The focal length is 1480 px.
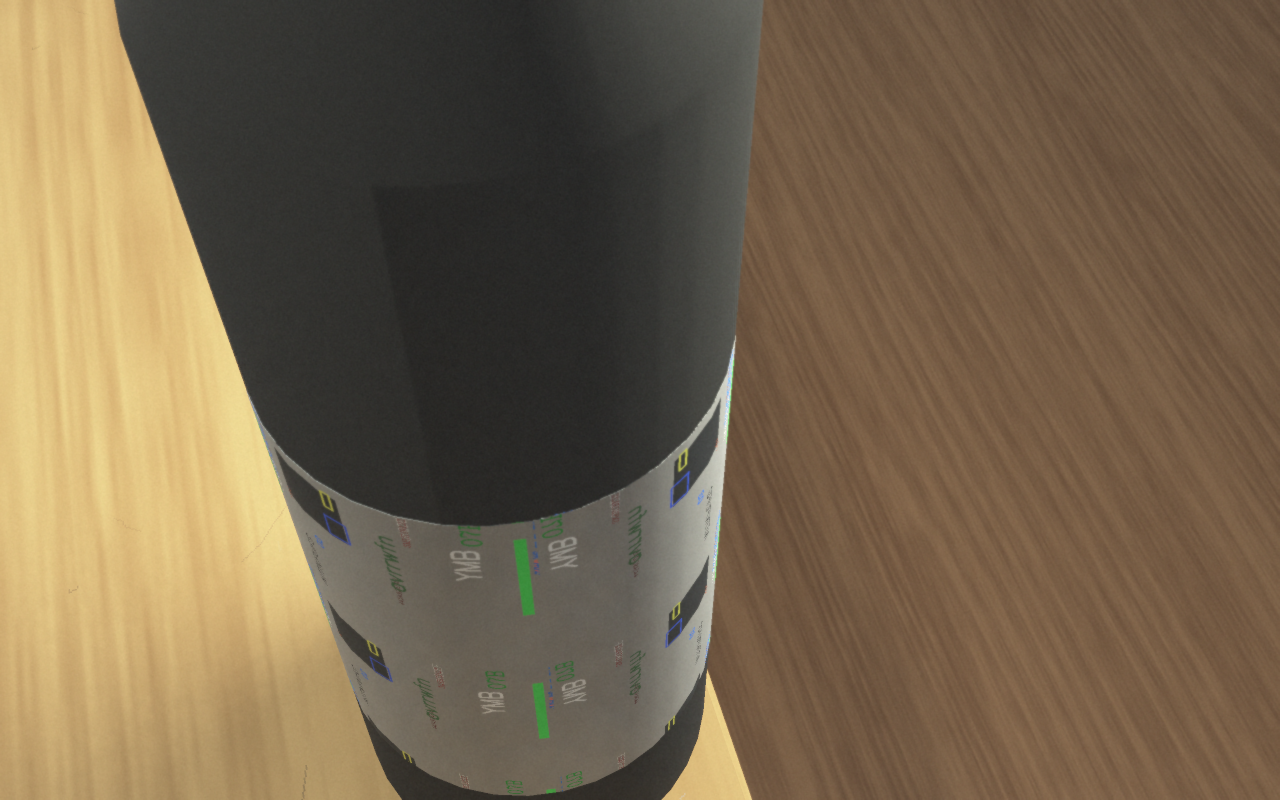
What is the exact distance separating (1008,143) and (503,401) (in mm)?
1544

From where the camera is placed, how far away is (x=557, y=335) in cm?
20.4

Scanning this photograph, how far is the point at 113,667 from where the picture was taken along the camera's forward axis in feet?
1.292

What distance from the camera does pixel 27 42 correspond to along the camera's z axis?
21.33 inches

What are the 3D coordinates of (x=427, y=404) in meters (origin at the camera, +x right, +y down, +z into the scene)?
(-0.030, 0.001, 0.212)

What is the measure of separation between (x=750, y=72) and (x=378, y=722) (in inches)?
7.45

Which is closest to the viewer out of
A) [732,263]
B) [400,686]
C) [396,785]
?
[732,263]

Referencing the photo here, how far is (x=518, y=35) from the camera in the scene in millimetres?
171

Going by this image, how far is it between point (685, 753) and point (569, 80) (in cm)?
23.2

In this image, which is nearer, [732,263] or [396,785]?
[732,263]

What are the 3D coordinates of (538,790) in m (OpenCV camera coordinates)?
(-0.023, 0.087, 0.330)

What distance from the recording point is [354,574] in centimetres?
26.6

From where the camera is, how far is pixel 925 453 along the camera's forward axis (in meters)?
1.417

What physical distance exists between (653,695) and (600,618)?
0.049 m

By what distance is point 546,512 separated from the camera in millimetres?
239

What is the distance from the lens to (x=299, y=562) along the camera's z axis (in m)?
0.413

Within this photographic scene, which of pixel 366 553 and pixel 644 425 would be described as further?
pixel 366 553

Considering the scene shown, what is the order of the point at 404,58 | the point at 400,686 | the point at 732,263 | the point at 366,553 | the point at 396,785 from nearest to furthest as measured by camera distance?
the point at 404,58
the point at 732,263
the point at 366,553
the point at 400,686
the point at 396,785

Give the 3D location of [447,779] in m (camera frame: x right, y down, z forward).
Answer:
(-0.043, 0.085, 0.332)

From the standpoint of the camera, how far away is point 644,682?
308 mm

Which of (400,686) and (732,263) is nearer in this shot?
(732,263)

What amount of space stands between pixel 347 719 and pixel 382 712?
6.8 centimetres

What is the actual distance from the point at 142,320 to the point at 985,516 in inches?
40.79
